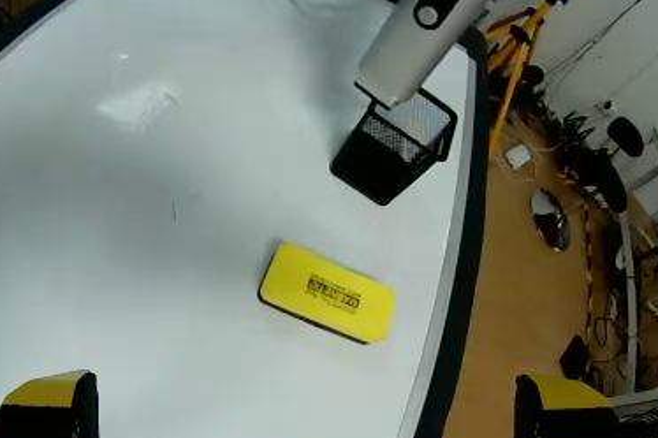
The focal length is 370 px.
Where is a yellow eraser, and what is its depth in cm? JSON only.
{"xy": [303, 285], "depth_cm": 28.9}
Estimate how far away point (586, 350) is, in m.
1.426
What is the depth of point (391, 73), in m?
0.251
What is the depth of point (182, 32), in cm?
39.2
